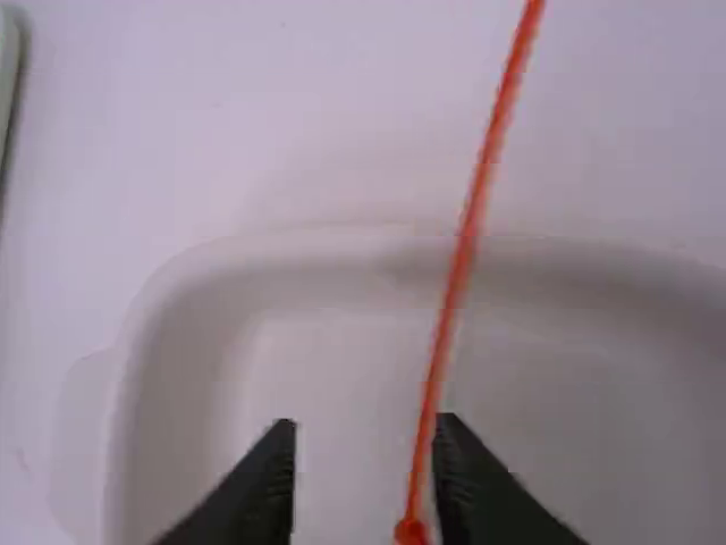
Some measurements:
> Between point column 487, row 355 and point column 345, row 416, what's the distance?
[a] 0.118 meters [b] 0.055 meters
b
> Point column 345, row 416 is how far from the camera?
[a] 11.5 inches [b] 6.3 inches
b
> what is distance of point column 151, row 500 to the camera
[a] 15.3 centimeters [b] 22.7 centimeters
a
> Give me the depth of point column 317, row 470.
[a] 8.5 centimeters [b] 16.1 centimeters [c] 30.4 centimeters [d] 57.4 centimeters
b
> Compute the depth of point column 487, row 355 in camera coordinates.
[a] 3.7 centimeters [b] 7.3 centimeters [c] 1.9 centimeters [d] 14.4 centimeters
d
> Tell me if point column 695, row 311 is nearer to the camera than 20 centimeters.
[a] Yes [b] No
a
